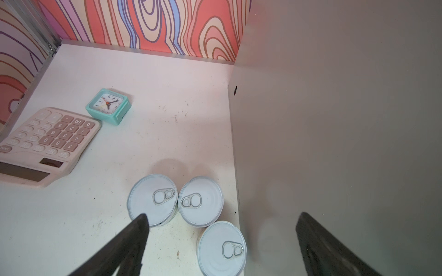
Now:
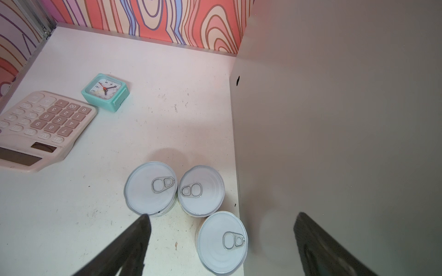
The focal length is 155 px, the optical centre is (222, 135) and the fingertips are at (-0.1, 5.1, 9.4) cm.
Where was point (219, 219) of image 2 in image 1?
[218, 228]
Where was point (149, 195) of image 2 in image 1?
[151, 206]
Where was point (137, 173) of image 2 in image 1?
[139, 185]
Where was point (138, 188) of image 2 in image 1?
[140, 200]
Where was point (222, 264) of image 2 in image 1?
[222, 273]
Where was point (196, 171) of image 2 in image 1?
[195, 182]
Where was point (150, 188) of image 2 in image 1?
[152, 200]
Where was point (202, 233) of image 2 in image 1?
[202, 242]
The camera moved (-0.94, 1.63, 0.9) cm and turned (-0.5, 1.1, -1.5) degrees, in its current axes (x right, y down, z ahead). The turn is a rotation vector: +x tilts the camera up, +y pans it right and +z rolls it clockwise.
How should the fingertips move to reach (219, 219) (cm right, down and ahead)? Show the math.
Match in image 1: (218, 228)
Lens distortion: small
With the camera's turn undone = (218, 228) rotated by (0.5, -1.1, 1.5) degrees = (213, 226)
Disparity in y = 226 - 219 = 7 px, too small to triangulate
Depth by eye: about 23.5 cm
Right of the camera: about -0.5 cm
Down from the camera: about 11.9 cm
Offset = (right, down, depth) - fingertips = (-0.5, 11.9, 23.5) - (-0.1, 5.1, 9.4) = (-0.4, 6.8, 14.1) cm
Would closing now pinch that exact spot? no
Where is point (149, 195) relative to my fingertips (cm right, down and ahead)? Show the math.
Match in image 1: (151, 206)
Lens distortion: small
With the camera's turn undone = (151, 206) rotated by (0.5, -1.1, 1.5) degrees = (146, 203)
Disparity in y = 203 - 195 = 8 px, too small to triangulate
Depth by eye: about 22.9 cm
Right of the camera: about -10.8 cm
Down from the camera: about 8.3 cm
Offset = (right, down, depth) - fingertips = (-10.8, 8.3, 22.9) - (-0.1, 5.1, 9.4) = (-10.7, 3.2, 13.5) cm
Would closing now pinch that exact spot? no
